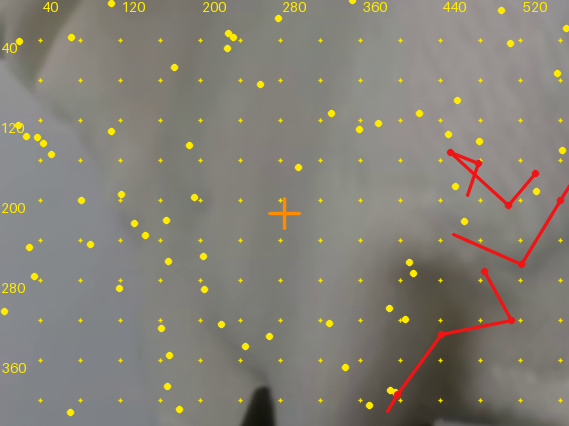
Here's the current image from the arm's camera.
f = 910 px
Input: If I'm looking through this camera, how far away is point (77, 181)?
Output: 23.0 centimetres.
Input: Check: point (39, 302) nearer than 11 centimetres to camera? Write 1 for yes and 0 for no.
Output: 0
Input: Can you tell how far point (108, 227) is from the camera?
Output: 23.0 centimetres.
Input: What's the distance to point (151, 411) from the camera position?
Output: 23.7 centimetres.
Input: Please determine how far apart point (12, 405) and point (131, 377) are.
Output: 3.8 centimetres.
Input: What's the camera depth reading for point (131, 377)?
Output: 24.0 centimetres.
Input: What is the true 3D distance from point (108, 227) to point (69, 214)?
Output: 1.1 centimetres.
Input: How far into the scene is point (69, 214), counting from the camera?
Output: 23.3 centimetres.
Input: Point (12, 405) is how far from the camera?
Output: 25.4 centimetres.
